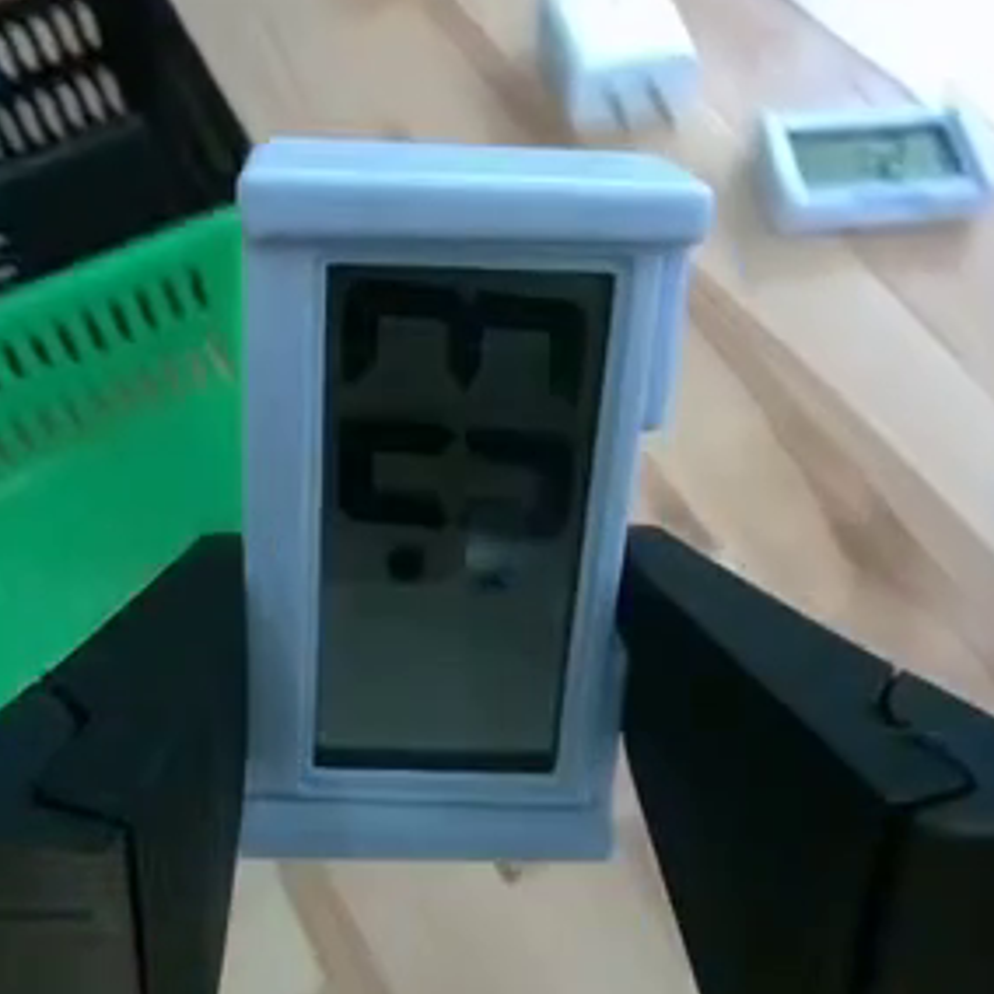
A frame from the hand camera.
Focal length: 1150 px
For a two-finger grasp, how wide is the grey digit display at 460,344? around 2.1 centimetres
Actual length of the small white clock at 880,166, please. around 6.0 centimetres
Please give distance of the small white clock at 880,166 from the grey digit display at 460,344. around 28.8 centimetres
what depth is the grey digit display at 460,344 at around 8.8 centimetres
